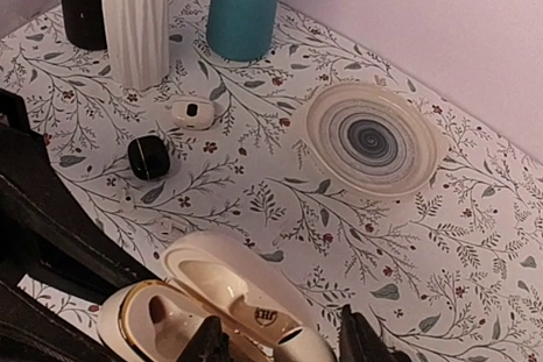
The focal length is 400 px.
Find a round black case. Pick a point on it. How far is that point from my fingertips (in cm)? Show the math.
Where the fingertips would meet: pixel (282, 331), depth ≈ 9.3 cm
Round black case: pixel (148, 156), depth ≈ 41.9 cm
Forward = object depth - fingertip depth = 41.9 - 9.3 = 32.6 cm
Right of the fingertips ≈ -14.2 cm
Down from the fingertips ≈ -2.1 cm
Straight-line distance = √(forward² + right² + down²) = √(32.6² + (-14.2)² + (-2.1)²) = 35.6 cm
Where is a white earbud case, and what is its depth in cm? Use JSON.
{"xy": [191, 112], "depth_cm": 47.5}
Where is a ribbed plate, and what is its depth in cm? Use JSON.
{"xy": [373, 139], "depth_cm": 51.3}
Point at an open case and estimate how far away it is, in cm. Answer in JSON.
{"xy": [166, 317], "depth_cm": 9.3}
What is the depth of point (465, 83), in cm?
57.9
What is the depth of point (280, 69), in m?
0.577
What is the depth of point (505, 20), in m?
0.482
